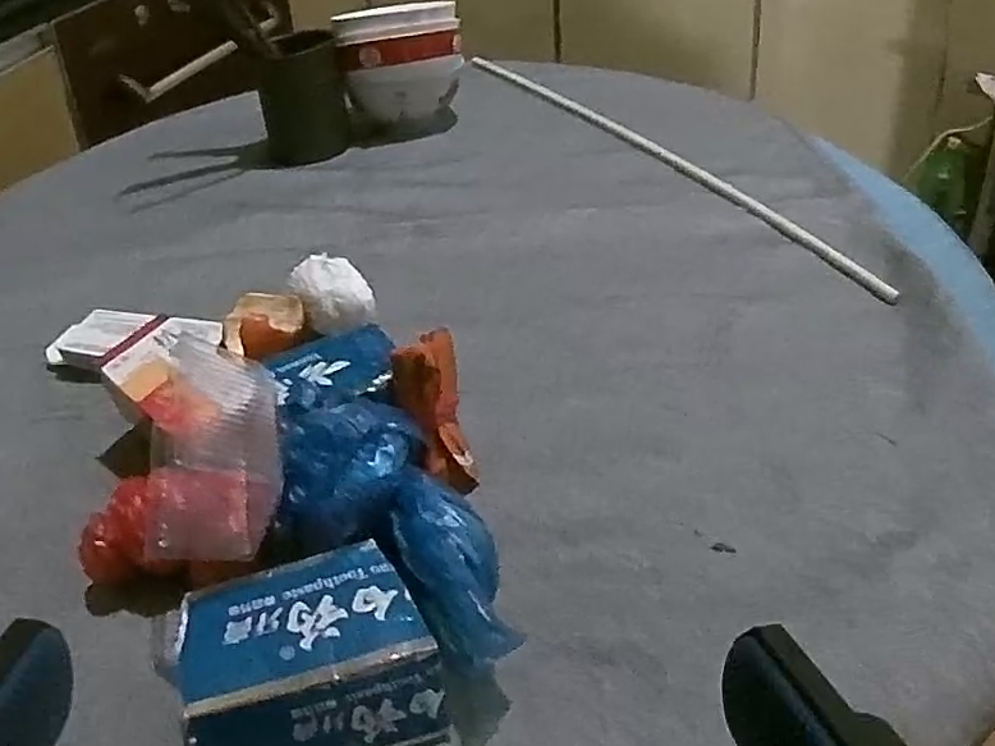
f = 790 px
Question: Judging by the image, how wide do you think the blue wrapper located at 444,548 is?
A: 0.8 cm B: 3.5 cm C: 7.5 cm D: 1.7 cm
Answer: B

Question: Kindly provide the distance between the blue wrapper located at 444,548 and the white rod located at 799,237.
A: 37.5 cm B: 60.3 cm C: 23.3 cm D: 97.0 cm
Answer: A

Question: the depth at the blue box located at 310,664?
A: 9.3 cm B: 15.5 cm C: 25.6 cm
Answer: C

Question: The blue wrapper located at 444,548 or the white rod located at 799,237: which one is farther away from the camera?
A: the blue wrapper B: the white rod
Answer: B

